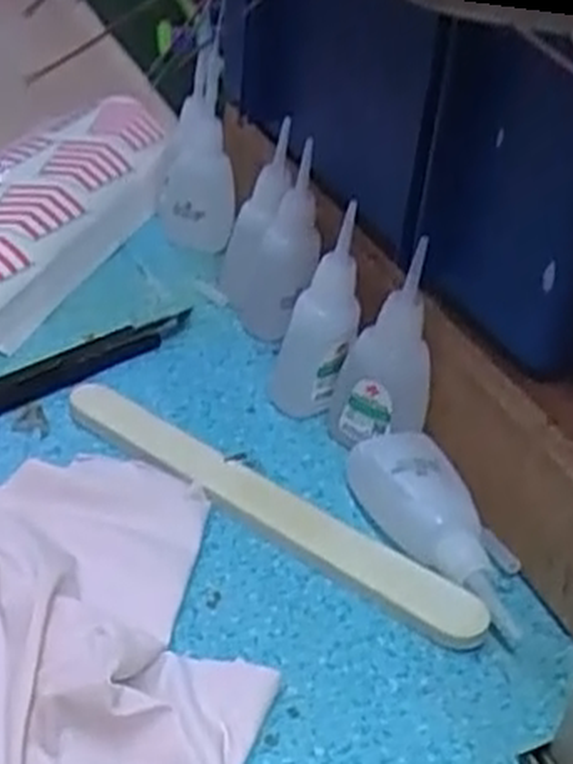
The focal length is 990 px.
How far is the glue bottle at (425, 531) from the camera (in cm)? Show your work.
Opposite edges: (361, 441), (520, 640)
Actual size ≈ 8.6 cm
Size in pixels = √((520 - 361)² + (640 - 441)²) = 255 px
Depth = focal length × actual size / size in pixels = 990 × 8.6 / 255 = 33.4 cm
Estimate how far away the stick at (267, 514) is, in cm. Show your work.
Opposite edges: (68, 397), (484, 633)
Actual size ≈ 17.0 cm
Size in pixels = √((484 - 68)² + (633 - 397)²) = 478 px
Depth = focal length × actual size / size in pixels = 990 × 17.0 / 478 = 35.2 cm
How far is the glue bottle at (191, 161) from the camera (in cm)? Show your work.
Opposite edges: (217, 42), (188, 248)
Actual size ≈ 10.5 cm
Size in pixels = √((217 - 188)² + (248 - 42)²) = 208 px
Depth = focal length × actual size / size in pixels = 990 × 10.5 / 208 = 50.0 cm
